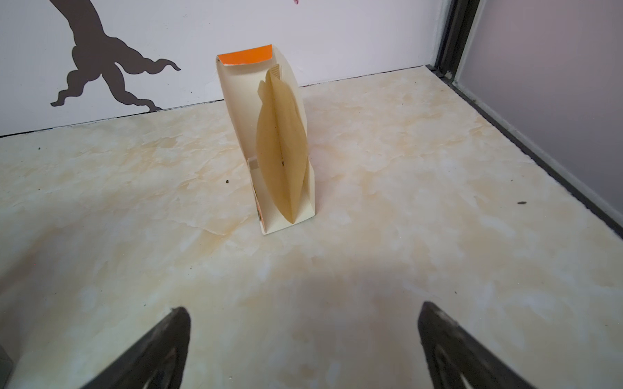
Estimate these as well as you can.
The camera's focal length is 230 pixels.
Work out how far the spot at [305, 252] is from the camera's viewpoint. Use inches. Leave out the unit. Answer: 8.0
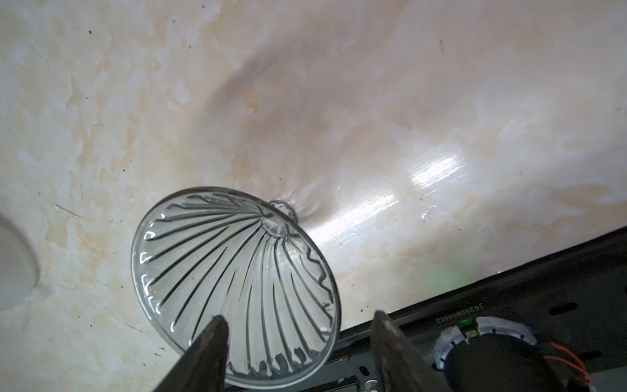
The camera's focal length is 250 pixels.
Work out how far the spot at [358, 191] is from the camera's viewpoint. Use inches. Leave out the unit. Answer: 7.1
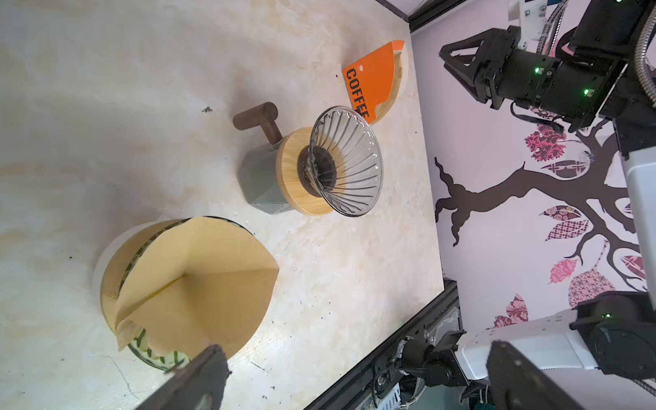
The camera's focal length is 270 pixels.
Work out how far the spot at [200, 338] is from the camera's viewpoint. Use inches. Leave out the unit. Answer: 7.9
